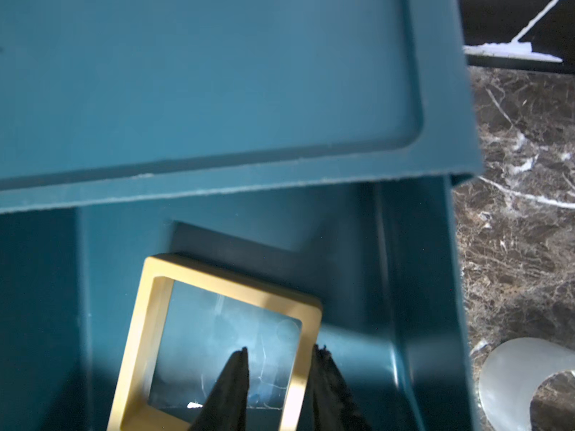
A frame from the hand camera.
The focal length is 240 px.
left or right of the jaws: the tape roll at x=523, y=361 right
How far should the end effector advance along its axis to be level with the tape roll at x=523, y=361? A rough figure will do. 0.08 m
